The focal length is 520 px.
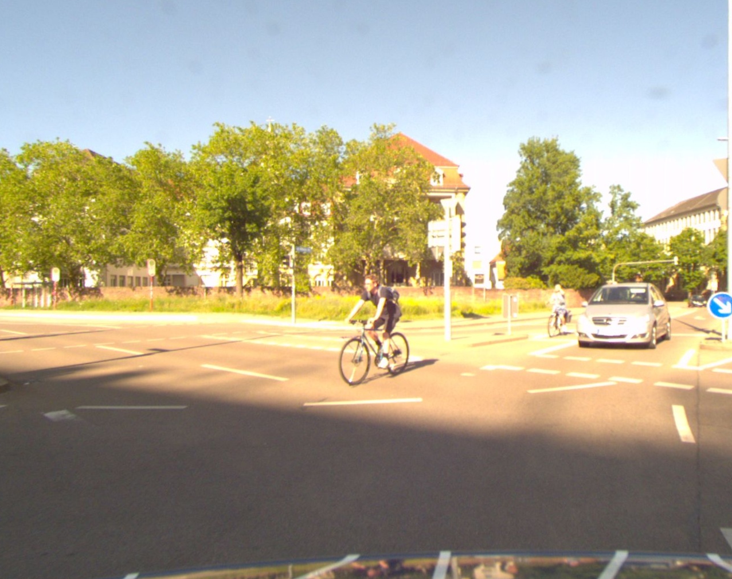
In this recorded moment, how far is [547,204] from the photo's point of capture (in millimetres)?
64943

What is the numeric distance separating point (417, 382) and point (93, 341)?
13427 mm

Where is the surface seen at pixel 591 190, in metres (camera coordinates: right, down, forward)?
(29.41, -12.78, 63.56)

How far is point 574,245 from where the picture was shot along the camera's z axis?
198 feet

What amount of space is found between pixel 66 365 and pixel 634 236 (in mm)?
61319

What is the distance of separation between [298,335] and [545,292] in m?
43.9

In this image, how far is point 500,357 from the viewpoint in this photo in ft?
37.3

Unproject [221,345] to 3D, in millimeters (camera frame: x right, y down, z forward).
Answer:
(-3978, 1609, 15956)

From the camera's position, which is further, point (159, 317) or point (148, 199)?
point (148, 199)

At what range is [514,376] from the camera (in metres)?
8.76

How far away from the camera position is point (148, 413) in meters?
7.44

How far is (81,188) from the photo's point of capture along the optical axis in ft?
202

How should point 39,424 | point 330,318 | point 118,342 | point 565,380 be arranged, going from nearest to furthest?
1. point 39,424
2. point 565,380
3. point 118,342
4. point 330,318

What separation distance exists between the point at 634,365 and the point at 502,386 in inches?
131

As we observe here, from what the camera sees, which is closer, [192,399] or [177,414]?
[177,414]

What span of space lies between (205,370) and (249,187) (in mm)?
26893

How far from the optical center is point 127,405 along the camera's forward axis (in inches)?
319

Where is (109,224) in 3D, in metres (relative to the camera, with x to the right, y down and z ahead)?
(-24.43, -6.36, 56.18)

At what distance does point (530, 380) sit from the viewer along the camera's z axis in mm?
8385

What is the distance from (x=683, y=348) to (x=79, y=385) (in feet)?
42.7

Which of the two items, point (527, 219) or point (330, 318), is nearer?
point (330, 318)

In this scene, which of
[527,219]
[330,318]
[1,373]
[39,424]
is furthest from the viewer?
[527,219]

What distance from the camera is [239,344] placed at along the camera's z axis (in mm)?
16216
